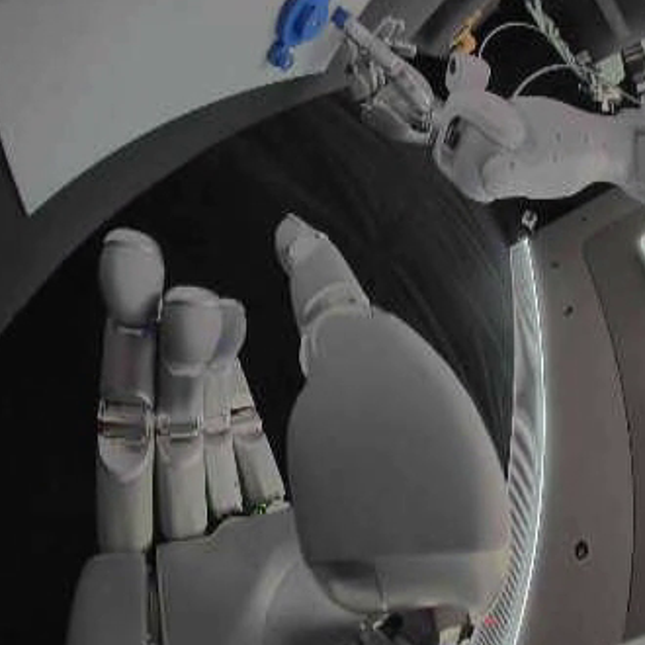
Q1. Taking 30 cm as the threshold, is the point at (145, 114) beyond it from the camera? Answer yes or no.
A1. no

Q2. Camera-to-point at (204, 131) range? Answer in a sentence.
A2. That's 23.4 cm.

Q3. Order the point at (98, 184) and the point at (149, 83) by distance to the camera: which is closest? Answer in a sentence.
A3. The nearer one is the point at (149, 83).

